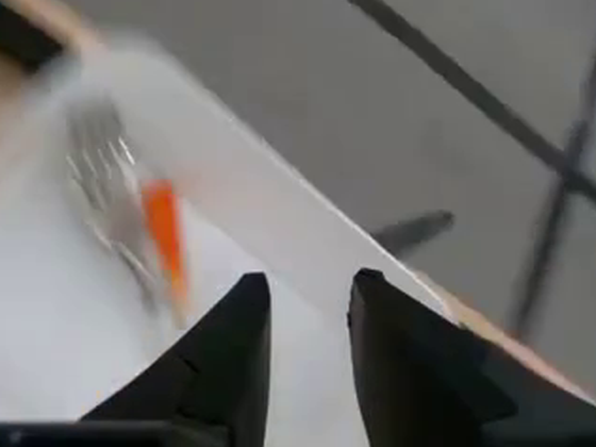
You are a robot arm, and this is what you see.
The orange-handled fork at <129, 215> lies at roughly 27 cm from the camera.
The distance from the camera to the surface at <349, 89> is 142 cm.
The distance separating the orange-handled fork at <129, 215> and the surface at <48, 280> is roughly 4 cm.
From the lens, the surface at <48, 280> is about 26 cm away.
